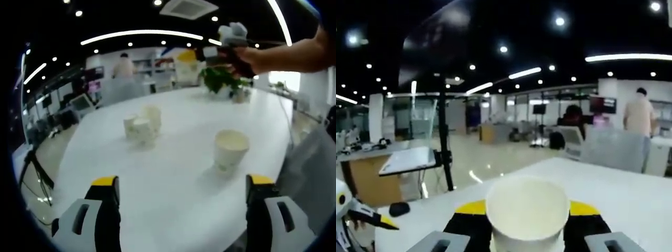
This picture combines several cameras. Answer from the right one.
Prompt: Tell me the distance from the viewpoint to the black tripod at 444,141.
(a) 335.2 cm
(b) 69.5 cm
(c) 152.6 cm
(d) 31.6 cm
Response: b

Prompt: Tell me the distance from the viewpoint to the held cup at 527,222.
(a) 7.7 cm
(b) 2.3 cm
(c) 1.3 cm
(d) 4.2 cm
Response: a

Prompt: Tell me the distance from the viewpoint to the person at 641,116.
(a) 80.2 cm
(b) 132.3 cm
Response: b

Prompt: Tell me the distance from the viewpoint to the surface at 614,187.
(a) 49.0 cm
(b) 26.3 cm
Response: a

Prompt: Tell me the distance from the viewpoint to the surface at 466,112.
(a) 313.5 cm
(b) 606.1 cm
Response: b

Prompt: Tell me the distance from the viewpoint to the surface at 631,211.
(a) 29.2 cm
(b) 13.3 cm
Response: a

